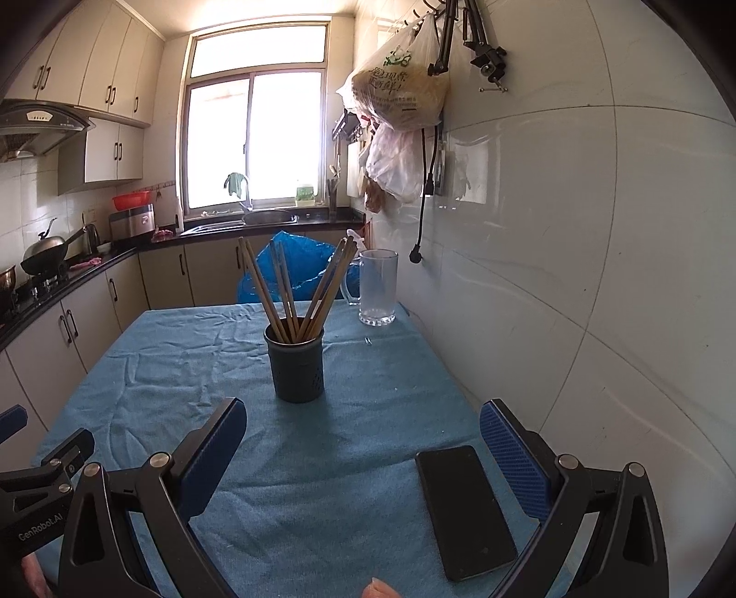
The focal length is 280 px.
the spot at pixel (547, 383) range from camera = 14.3 inches
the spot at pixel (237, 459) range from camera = 11.3 inches
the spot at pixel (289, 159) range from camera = 73.4 inches
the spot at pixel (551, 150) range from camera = 11.4 inches
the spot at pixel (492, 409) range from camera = 3.7 inches
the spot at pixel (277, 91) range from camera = 62.1 inches
